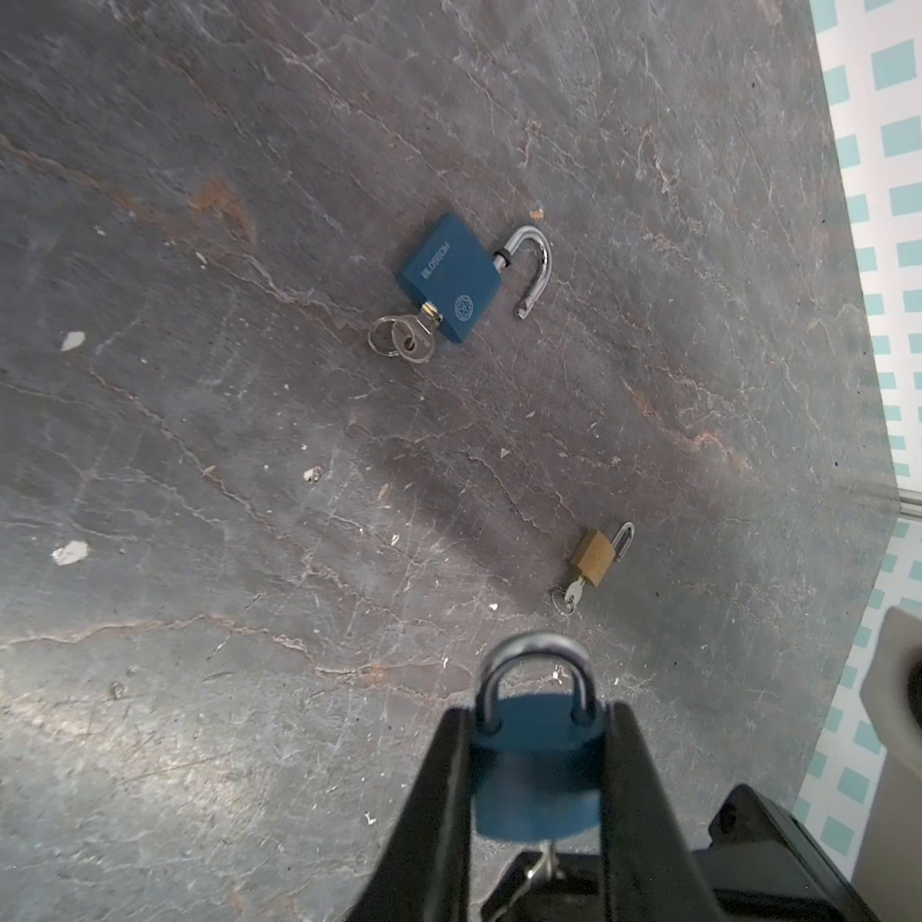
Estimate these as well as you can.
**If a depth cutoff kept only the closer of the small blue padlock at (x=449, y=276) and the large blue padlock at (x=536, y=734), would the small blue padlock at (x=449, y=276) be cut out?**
yes

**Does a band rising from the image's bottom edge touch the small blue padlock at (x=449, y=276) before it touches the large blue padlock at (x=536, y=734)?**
no

